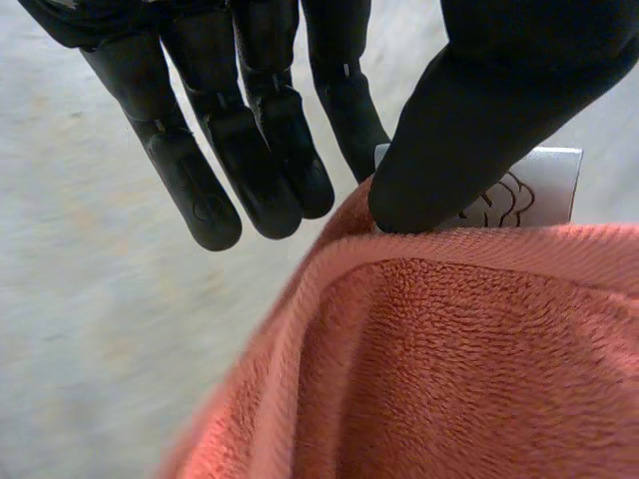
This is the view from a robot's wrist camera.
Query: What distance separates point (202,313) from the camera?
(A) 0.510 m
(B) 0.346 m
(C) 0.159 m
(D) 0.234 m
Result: (A) 0.510 m
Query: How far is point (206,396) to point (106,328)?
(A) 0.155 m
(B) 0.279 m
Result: (A) 0.155 m
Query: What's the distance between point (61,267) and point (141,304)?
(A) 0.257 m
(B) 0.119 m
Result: (B) 0.119 m
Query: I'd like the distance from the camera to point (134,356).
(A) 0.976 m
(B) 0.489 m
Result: (B) 0.489 m
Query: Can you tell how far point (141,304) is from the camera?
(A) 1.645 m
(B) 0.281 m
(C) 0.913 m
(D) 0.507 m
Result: (D) 0.507 m
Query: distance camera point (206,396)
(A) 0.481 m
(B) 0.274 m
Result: (A) 0.481 m
